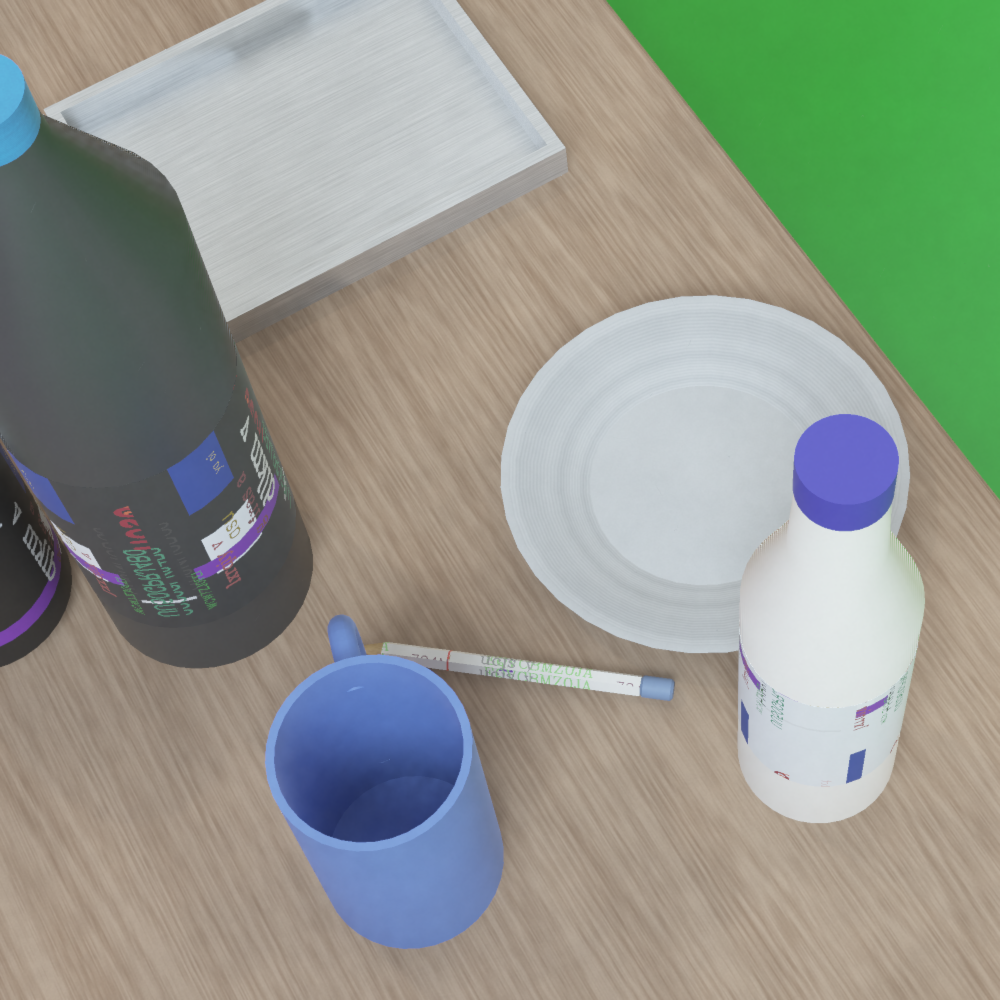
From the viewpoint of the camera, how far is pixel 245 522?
77.9 centimetres

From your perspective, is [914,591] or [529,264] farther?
[529,264]

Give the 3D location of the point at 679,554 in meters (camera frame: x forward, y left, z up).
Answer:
(0.852, -0.073, -0.022)

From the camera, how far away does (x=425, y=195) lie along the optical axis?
37.36 inches

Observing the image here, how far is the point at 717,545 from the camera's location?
85.2 cm

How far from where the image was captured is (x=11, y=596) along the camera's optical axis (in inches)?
32.30

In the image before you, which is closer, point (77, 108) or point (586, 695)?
point (586, 695)

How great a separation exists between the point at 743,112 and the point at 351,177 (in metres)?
0.815

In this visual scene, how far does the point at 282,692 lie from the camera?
0.845 metres

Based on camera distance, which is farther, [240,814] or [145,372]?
[240,814]

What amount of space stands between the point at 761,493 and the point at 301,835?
0.858 ft

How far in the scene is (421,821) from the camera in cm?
80.9

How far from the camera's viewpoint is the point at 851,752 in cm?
73.6

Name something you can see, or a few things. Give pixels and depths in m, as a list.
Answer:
- pencil [529, 670]: 0.830 m
- plate [674, 459]: 0.873 m

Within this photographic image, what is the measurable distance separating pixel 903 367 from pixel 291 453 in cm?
79.6

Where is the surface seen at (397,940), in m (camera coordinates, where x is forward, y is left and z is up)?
(0.781, 0.038, -0.163)

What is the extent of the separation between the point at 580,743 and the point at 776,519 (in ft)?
0.404

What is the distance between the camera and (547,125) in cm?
94.3
